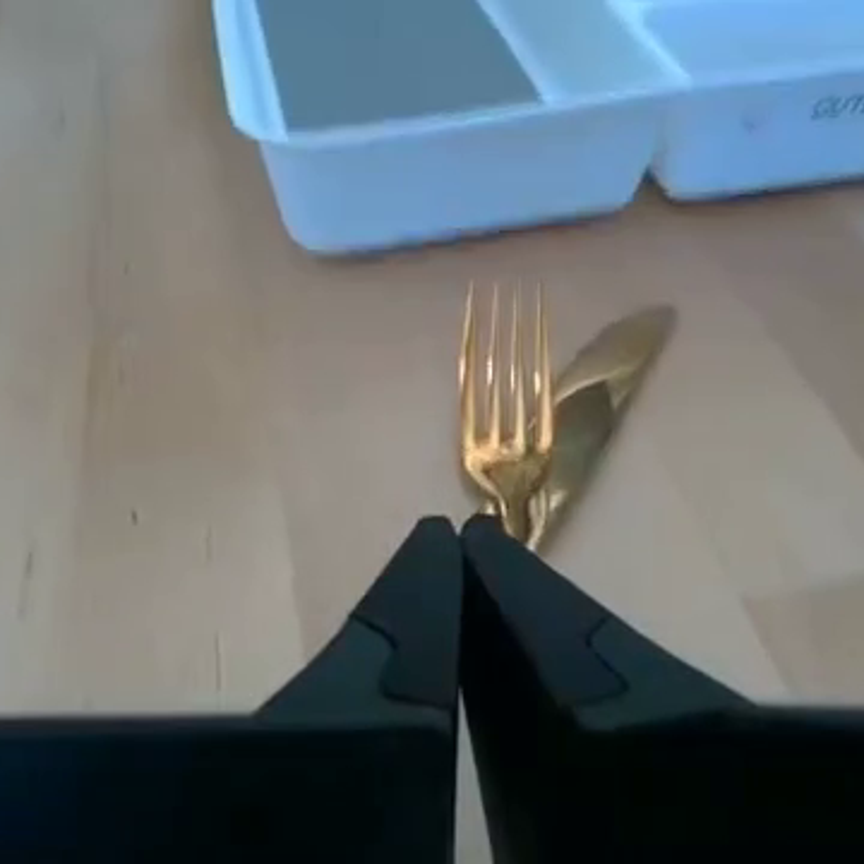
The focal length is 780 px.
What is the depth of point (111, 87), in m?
0.318
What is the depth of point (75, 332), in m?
0.228
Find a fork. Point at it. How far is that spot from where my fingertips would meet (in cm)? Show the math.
Where the fingertips would meet: at (456, 563), depth: about 10.9 cm
Fork: at (510, 411), depth: about 20.5 cm
Forward = object depth - fingertip depth = 20.5 - 10.9 = 9.6 cm
Right of the fingertips: about 2.3 cm
Down from the fingertips: about -2.3 cm
Distance = sqrt(forward^2 + right^2 + down^2) = sqrt(9.6^2 + 2.3^2 + (-2.3)^2) = 10.1 cm
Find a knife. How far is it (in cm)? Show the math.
Position in the image: (601, 382)
Edges: (555, 402), (614, 434)
Apparent span = sqrt((614 - 555)^2 + (434 - 402)^2) = 67 px
Physical span: about 1.7 cm
Distance = focal length * physical span / apparent span = 780 * 1.7 / 67 = 19.8 cm
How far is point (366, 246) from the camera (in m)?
0.237
